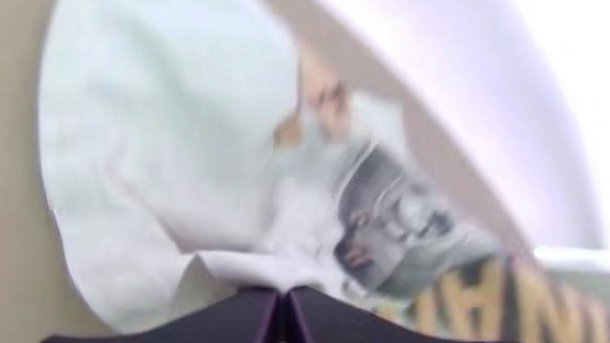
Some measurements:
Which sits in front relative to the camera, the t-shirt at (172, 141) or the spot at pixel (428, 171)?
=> The t-shirt at (172, 141).
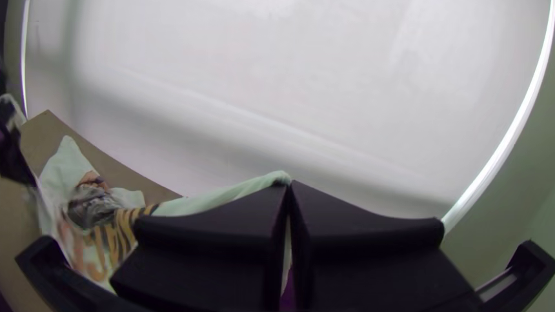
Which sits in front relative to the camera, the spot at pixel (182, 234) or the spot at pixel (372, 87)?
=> The spot at pixel (182, 234).
